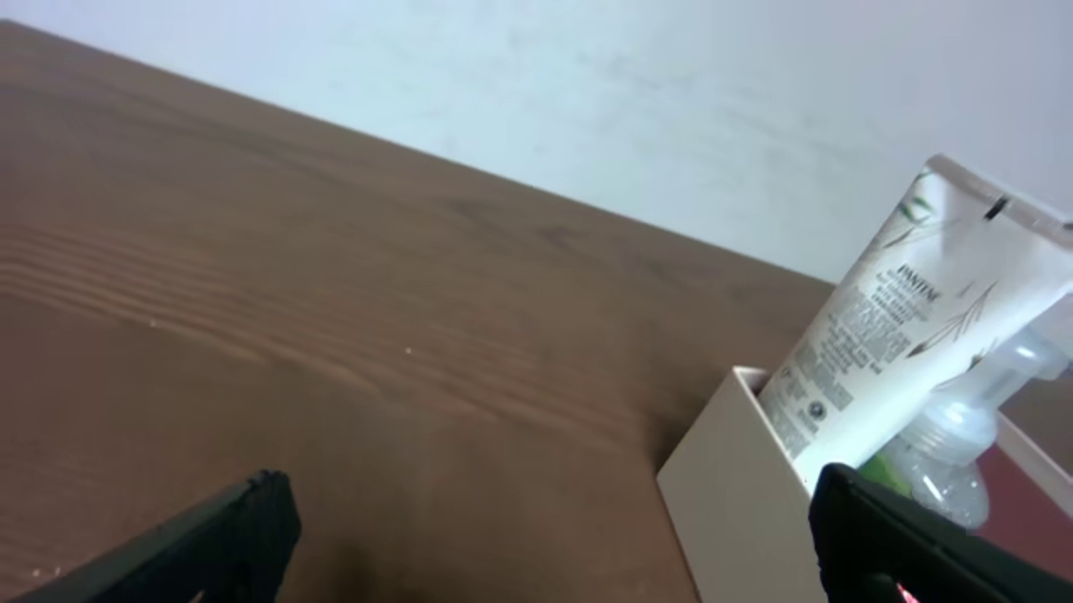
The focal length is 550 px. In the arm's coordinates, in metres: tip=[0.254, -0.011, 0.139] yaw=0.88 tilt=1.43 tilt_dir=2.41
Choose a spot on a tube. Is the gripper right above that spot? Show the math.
Tube: at (963, 268)
Spot straight below the gripper: below the picture
Error right in the picture ≈ 0.149 m
Error up in the picture ≈ 0.108 m
Picture right, in the arm's axes = (cos(yaw), sin(yaw)) = (cos(0.88), sin(0.88)) = (0.637, 0.771)
Picture up, in the arm's axes = (-sin(yaw), cos(yaw)) = (-0.771, 0.637)
Move = error right × picture right + error up × picture up = 0.149 × (0.637, 0.771) + 0.108 × (-0.771, 0.637) = (0.012, 0.184) m
Target = tip + move = (0.254, -0.011) + (0.012, 0.184) = (0.266, 0.173) m
Distance to move = √(0.012² + 0.184²) = 0.184 m
Lined up (within 0.02 m)? 0.184 ≥ 0.02, so no
